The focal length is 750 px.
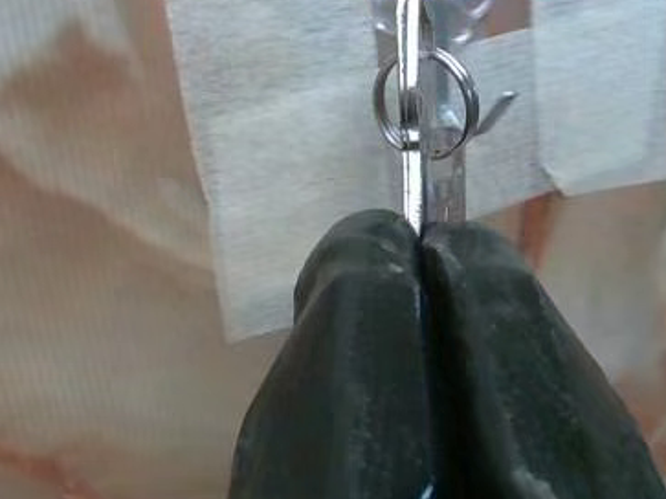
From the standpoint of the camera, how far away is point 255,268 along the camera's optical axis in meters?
0.128

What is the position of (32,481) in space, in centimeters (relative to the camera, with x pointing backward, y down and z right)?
(-12.6, 3.8, -5.0)

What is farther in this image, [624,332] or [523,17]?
[624,332]

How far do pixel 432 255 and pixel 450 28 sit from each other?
0.056 metres

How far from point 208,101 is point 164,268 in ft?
0.093

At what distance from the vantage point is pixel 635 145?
0.151 metres

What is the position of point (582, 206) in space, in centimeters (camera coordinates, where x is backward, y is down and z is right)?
(-15.1, -0.9, 5.1)

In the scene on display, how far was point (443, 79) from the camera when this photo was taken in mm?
126

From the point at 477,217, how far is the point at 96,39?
0.075m

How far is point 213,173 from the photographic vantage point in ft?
0.395

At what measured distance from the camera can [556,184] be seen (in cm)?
14.6

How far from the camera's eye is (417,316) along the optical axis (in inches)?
2.80

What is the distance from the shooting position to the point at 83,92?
0.109 metres

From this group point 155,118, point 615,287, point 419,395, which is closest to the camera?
point 419,395

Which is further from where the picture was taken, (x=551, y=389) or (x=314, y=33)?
(x=314, y=33)

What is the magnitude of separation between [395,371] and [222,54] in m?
0.069

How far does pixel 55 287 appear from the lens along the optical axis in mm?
118

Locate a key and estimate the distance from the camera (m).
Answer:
(413, 105), 0.118 m
